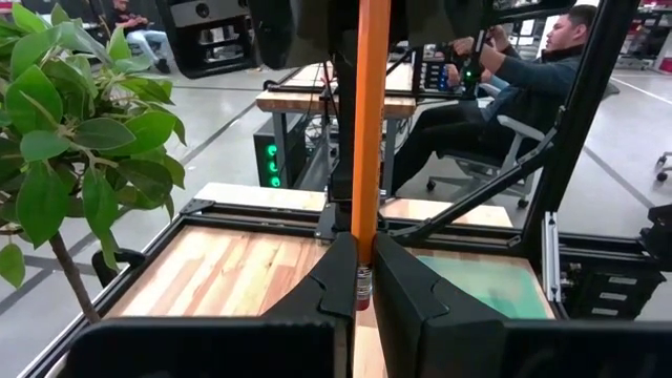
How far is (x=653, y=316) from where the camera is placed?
5.146 feet

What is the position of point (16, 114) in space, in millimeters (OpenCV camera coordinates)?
(-161, -38, 168)

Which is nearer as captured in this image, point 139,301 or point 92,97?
point 92,97

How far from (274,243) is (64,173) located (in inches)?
20.77

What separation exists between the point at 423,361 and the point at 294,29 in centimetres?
13.9

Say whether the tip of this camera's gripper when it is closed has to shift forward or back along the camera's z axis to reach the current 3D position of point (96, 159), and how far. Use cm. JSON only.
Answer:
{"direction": "forward", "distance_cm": 9.0}

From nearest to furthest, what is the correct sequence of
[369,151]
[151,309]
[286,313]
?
1. [286,313]
2. [369,151]
3. [151,309]

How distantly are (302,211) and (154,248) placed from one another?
1.018 ft

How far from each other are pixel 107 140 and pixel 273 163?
219.0 cm

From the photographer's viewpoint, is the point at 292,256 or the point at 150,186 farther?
the point at 292,256

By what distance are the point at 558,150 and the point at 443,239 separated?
0.261 meters

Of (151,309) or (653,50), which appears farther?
(653,50)

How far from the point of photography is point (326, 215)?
2.445 feet

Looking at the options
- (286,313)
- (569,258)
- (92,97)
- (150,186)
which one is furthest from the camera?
(569,258)

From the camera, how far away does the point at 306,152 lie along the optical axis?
2477 mm

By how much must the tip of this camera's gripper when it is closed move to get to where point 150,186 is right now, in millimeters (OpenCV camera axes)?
(-138, -23, 120)

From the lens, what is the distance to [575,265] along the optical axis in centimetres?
65.1

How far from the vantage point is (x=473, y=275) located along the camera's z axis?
62.1 centimetres

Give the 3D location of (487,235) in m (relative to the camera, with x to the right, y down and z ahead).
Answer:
(0.311, 0.091, 0.705)

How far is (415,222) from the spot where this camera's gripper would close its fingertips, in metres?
0.643

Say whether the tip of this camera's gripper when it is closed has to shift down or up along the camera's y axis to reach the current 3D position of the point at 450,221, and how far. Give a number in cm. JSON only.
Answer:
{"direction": "down", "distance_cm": 3.7}

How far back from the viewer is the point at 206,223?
29.78 inches

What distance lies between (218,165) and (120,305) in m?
2.605

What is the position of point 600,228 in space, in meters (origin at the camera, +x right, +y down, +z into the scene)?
(1.686, 0.235, 2.166)

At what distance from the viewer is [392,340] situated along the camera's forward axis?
0.078m

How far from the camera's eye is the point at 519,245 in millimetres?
649

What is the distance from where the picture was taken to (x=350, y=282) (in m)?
0.072
